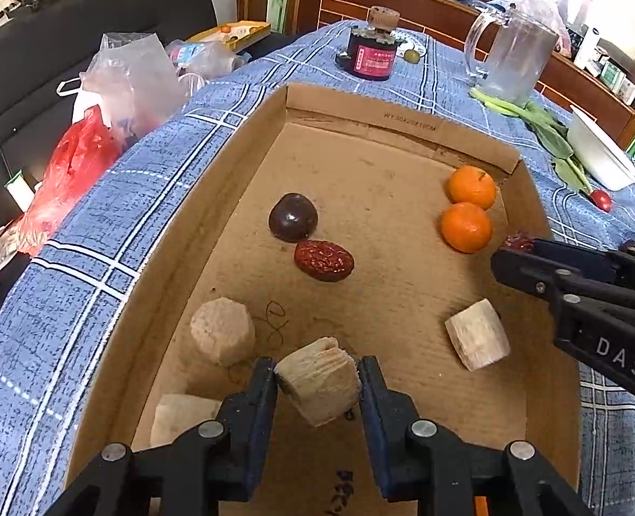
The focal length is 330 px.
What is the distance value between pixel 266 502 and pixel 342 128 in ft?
0.84

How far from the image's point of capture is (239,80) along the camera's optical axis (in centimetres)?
28.5

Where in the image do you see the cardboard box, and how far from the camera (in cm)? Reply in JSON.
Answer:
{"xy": [222, 171], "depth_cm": 17.4}

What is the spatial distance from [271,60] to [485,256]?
300 mm

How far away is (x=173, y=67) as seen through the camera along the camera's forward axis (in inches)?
22.61

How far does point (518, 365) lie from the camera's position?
156 mm

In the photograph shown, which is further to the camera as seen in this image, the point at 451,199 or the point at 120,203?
the point at 451,199

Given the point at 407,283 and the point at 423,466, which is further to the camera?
the point at 407,283

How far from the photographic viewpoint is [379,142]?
25.8 centimetres

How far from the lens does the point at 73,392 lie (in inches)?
4.44

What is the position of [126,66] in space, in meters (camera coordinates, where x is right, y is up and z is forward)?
(-0.346, 0.358, 0.453)

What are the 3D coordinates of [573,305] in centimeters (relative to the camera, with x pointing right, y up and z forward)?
(8.5, -1.4, 8.4)

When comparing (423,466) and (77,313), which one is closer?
(423,466)

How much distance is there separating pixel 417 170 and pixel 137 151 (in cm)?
21.7

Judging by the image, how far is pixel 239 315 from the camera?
137mm

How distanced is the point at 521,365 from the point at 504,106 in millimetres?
357

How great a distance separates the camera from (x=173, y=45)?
73.0cm

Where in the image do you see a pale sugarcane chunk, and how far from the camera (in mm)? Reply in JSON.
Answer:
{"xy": [319, 382], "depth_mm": 97}

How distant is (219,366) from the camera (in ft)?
0.46
